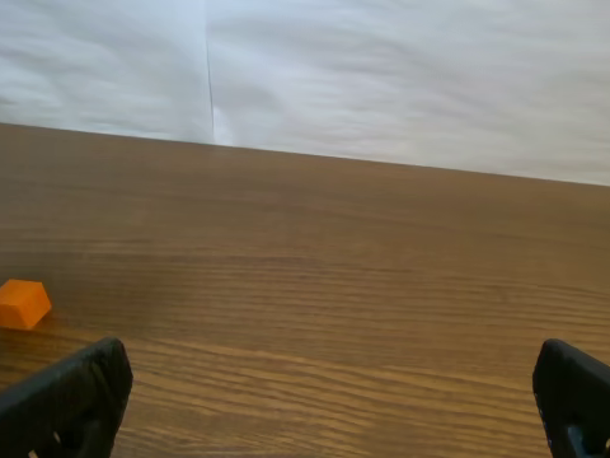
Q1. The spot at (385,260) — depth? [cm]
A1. It's 42.1 cm away.

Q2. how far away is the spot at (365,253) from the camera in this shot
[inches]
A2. 16.9 in, roughly.

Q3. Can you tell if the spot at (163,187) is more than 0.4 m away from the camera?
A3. yes

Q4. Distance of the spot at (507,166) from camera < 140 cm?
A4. yes

